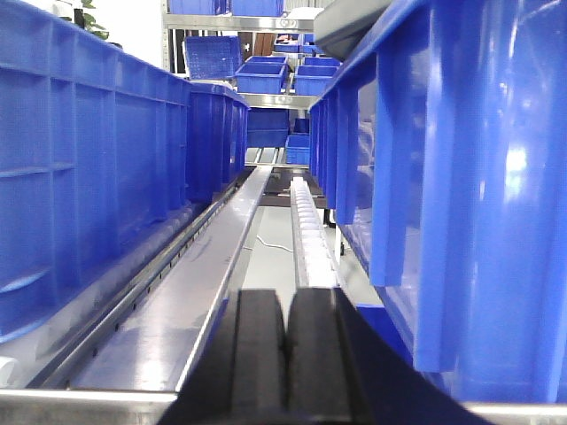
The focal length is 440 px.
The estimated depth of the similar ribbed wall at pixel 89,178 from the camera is 294 mm.
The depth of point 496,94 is 150 mm.
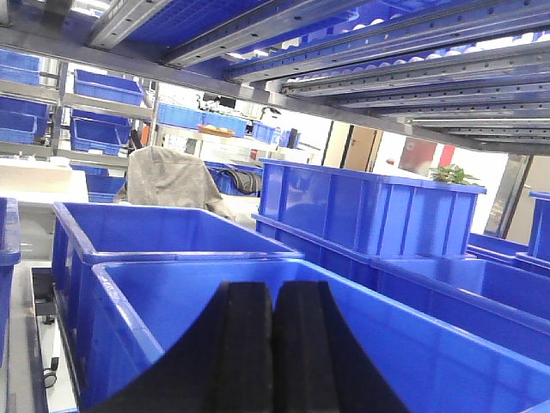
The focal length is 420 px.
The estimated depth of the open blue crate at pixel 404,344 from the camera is 508 mm.
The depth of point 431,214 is 927 mm.
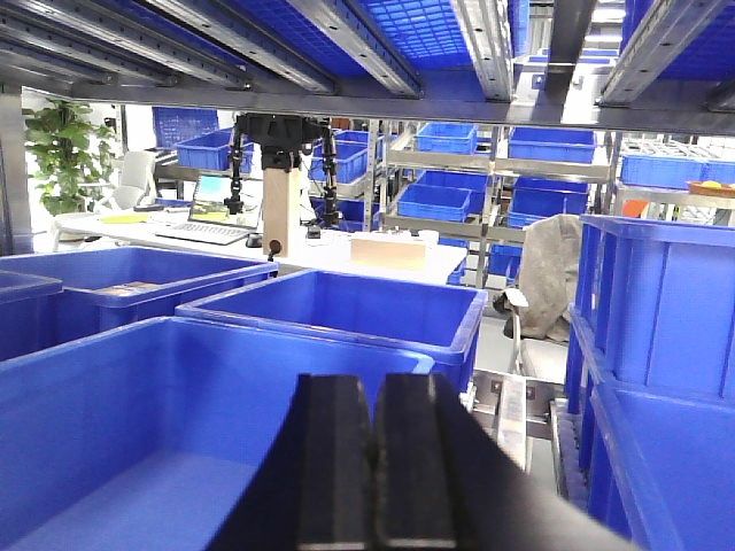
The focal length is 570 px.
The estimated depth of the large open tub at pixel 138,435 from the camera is 616 mm.
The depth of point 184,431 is 666 mm.
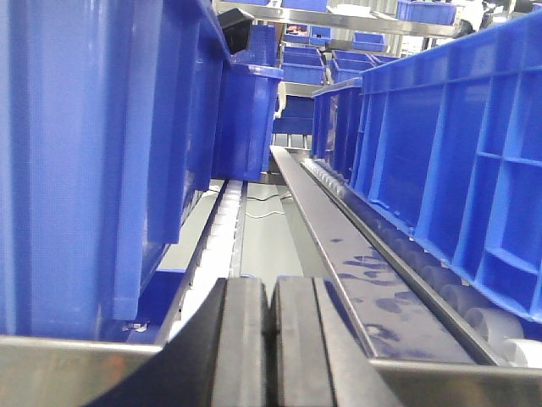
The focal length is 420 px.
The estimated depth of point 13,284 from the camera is 174 mm.
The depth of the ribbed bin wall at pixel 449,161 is 315 mm.
